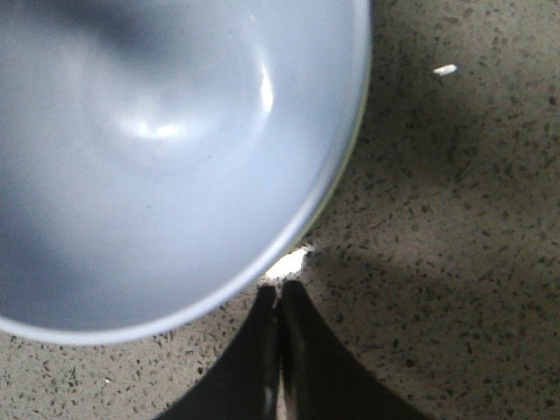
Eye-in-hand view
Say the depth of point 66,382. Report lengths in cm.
I'd say 17.3 cm.
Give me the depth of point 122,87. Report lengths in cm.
It's about 16.0 cm away.
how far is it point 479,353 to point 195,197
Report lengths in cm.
I'd say 10.7 cm.
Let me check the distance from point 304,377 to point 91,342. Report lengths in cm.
approx 5.3 cm
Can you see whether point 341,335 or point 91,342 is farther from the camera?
Point 341,335 is further away.
